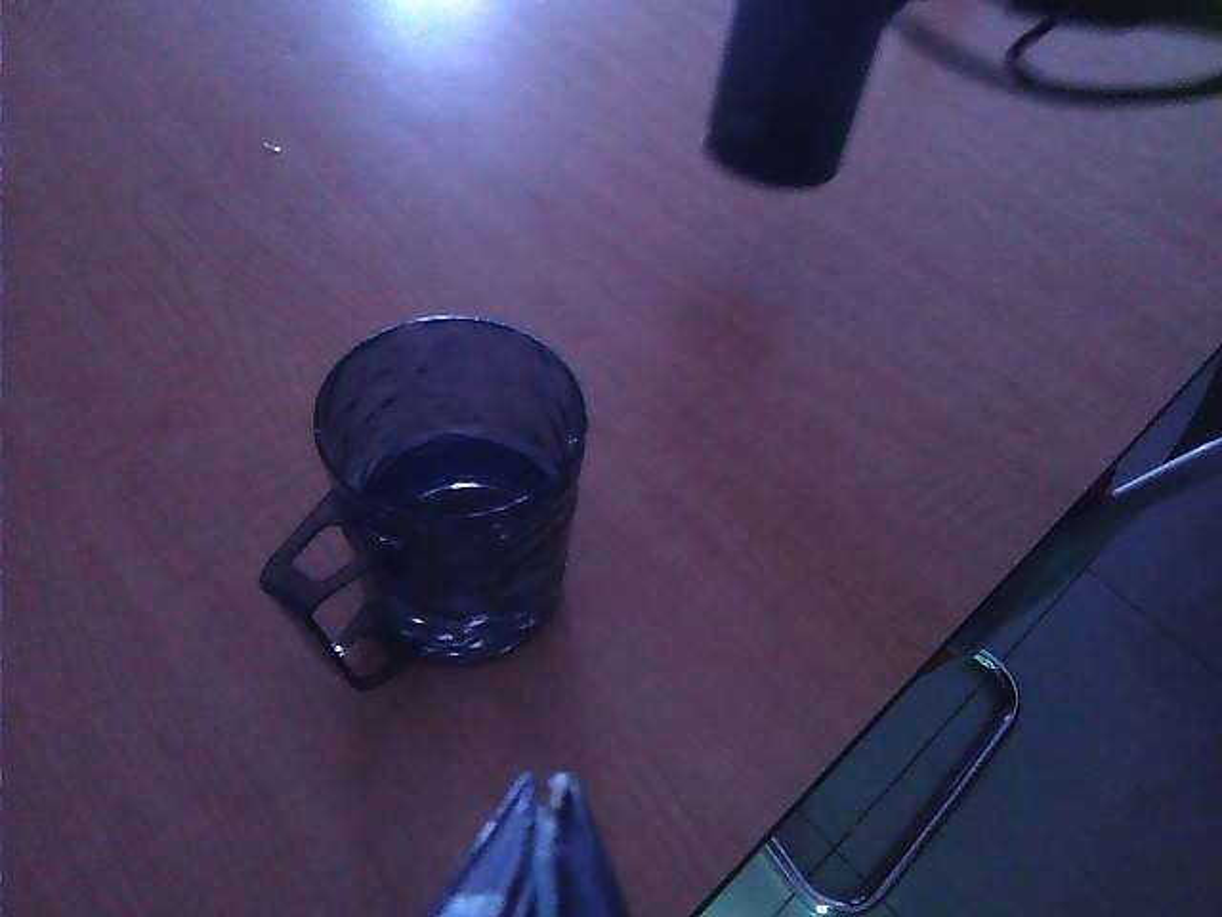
The physical length of the cup located at 447,419 comes to roughly 0.130 meters.
